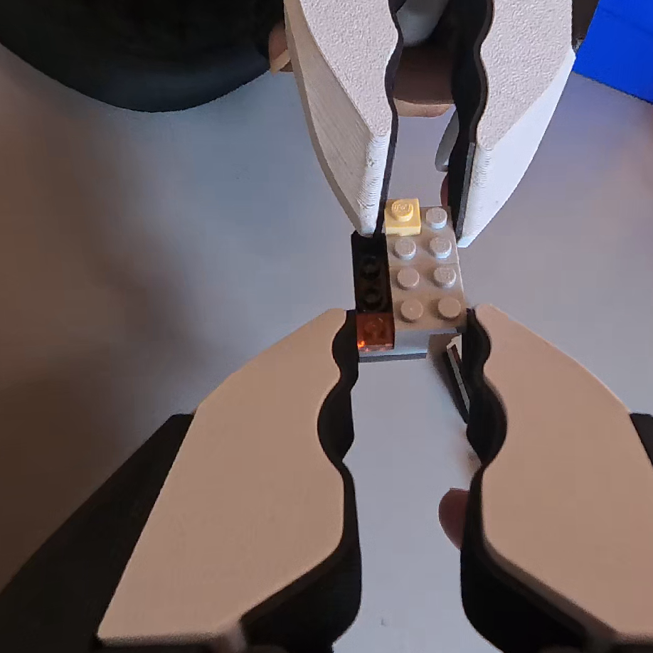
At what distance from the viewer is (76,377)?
7.12 inches

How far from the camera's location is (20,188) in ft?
0.67

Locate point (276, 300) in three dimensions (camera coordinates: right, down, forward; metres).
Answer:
(-0.017, -0.009, 0.221)

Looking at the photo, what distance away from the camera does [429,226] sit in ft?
0.43

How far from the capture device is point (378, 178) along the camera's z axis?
0.13 meters

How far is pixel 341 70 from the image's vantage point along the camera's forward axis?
0.426ft

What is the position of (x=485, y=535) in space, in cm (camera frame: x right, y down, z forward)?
(2.1, 2.7, 7.0)

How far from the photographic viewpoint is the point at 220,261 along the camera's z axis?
0.22 m

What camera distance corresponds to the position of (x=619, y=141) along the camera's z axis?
410 mm

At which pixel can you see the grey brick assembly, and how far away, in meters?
[422,283], 0.126 meters

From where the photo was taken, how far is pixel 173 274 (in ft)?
0.69
